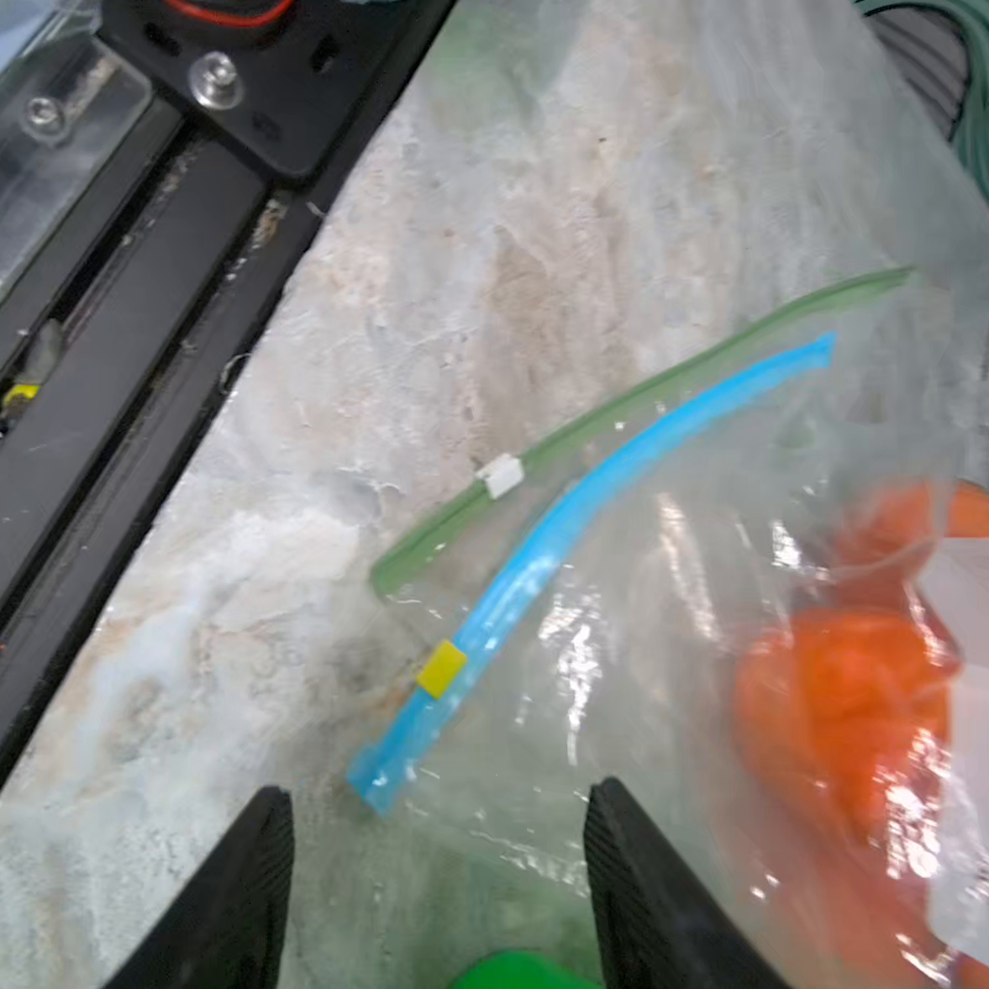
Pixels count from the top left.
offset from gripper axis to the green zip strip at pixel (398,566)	12 mm left, 26 mm down.
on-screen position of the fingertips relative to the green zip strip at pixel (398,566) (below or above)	Below.
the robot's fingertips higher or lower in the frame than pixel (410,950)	Higher.
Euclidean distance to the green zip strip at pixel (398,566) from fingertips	112 mm.
